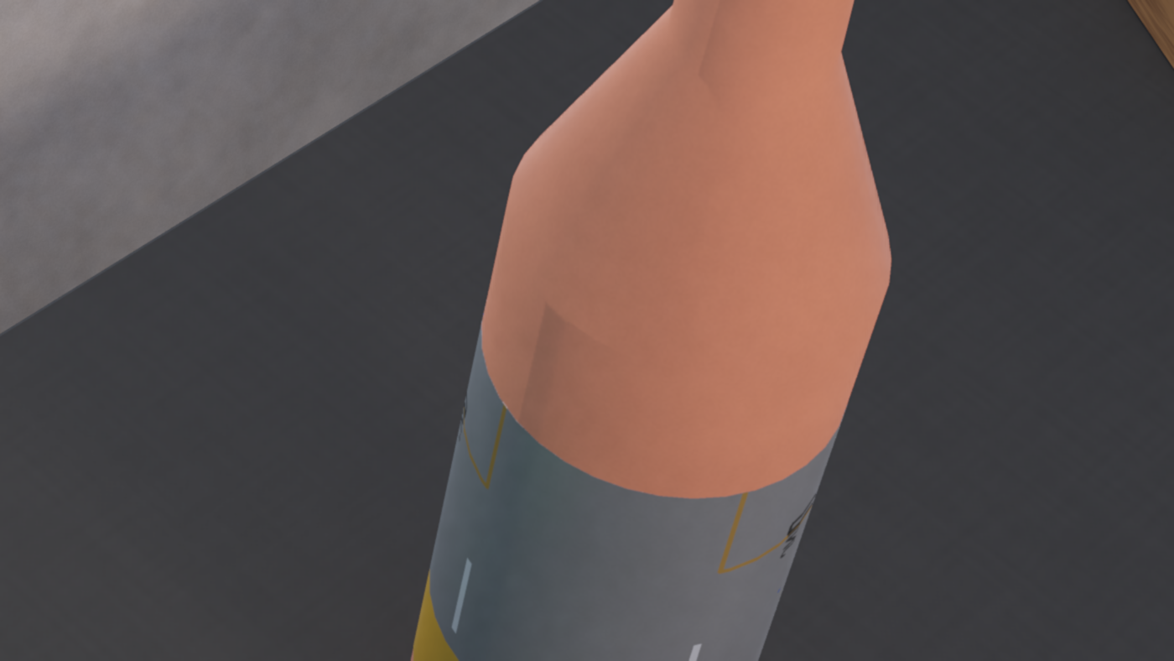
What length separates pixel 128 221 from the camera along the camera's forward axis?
1.18m

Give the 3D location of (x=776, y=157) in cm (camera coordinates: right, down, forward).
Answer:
(3.4, -3.1, 56.8)

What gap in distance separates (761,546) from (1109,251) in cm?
29.3

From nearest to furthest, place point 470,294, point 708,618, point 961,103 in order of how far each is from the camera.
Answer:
point 708,618, point 470,294, point 961,103

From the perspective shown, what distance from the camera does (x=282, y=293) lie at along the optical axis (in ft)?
2.73

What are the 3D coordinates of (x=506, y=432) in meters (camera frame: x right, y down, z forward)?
(-0.016, 0.020, 0.622)

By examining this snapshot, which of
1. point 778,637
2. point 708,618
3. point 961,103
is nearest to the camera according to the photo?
point 708,618

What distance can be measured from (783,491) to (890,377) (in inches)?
9.09

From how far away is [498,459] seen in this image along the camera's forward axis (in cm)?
62.9

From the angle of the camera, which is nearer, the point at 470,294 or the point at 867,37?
the point at 470,294

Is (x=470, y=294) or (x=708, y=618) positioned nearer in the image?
(x=708, y=618)

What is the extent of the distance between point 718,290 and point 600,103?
42 mm

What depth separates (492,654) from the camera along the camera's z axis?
66.5cm

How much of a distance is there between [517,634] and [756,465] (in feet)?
0.25

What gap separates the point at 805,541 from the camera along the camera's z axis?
0.81m

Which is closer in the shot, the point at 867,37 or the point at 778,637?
the point at 778,637

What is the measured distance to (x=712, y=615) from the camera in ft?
2.12

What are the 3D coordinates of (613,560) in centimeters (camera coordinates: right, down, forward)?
(0.5, 4.6, 62.7)

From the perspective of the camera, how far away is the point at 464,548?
657 millimetres

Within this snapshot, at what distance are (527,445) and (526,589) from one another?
4.0cm

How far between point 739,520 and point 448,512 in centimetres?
7.4

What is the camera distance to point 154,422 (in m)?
0.80

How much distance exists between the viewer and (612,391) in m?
0.59
